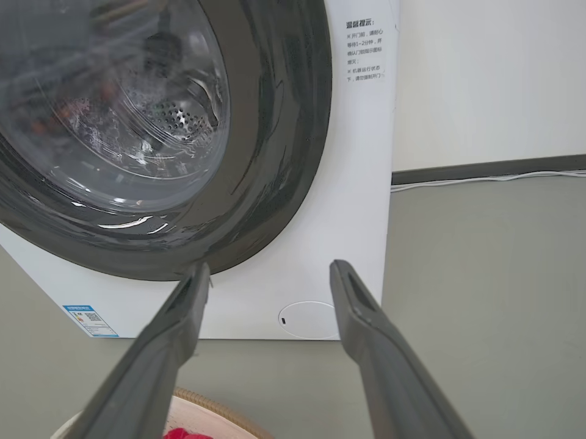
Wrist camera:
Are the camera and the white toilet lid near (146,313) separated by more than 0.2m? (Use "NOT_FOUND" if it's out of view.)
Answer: NOT_FOUND
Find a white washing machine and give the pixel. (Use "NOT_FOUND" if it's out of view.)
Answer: (356,200)
